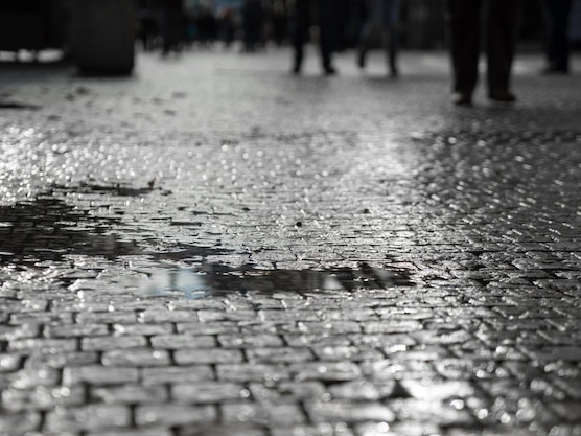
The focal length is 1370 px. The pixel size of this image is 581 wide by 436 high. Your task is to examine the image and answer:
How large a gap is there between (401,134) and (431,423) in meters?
6.22

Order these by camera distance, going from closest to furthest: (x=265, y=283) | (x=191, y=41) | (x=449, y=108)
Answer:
(x=265, y=283), (x=449, y=108), (x=191, y=41)

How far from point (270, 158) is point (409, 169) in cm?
81

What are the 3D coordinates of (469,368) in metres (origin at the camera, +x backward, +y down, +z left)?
(-3.03, 0.33, -0.40)

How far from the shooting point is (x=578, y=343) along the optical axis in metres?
3.31

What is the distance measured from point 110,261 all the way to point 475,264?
3.80 ft

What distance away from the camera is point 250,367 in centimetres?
301

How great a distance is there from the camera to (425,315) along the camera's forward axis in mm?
3570

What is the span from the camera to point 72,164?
267 inches

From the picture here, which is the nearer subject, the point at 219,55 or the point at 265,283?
the point at 265,283

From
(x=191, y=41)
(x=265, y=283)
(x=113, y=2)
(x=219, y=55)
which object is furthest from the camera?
(x=191, y=41)

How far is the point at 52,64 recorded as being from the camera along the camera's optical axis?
1846cm

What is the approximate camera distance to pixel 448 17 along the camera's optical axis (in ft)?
37.4

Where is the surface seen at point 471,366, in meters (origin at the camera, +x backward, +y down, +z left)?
(-3.04, 0.33, -0.40)

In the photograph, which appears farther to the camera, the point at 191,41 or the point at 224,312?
the point at 191,41

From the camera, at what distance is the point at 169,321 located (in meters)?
3.43

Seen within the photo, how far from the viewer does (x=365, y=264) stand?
14.2 ft

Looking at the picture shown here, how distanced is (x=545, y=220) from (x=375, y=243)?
933 mm

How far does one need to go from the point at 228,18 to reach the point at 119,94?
34427 mm

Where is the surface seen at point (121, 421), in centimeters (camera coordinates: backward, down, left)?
(-256, 38, 32)

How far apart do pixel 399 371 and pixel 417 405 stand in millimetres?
265

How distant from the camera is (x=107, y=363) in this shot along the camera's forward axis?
3.00 m

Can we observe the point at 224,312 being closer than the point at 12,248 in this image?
Yes
